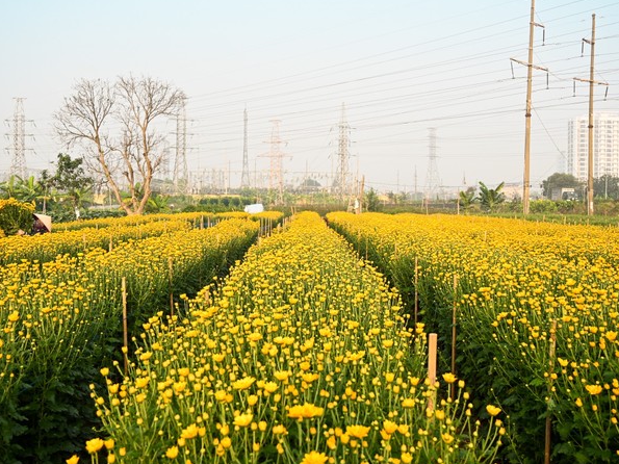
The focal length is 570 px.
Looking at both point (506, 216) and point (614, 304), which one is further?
point (506, 216)

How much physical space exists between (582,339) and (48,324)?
488cm

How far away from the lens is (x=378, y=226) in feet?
65.4

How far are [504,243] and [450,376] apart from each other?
30.6 feet

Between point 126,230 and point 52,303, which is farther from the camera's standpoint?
point 126,230

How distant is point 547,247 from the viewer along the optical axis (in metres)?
11.5

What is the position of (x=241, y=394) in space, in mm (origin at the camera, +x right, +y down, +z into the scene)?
(-394, 955, 3384)

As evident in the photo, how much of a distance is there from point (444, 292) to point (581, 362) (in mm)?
4018

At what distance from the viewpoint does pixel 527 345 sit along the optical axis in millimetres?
4604

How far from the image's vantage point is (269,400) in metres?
3.21

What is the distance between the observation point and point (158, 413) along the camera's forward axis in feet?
11.0

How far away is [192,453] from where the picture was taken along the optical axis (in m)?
2.72

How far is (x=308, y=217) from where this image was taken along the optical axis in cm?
3213

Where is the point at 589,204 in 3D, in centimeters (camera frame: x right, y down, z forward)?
(1572, -155, 3139)

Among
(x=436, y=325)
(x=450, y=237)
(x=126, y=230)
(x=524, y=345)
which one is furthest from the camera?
(x=126, y=230)

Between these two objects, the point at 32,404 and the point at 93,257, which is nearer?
the point at 32,404

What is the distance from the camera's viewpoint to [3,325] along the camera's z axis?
562cm

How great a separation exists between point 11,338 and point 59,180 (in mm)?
45226

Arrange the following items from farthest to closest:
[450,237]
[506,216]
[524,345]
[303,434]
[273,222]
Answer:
[273,222] → [506,216] → [450,237] → [524,345] → [303,434]

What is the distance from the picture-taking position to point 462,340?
685 centimetres

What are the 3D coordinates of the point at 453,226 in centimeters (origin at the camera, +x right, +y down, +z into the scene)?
(484, -19, 1909)

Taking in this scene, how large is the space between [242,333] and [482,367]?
3283mm

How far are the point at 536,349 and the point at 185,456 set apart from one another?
10.3 feet
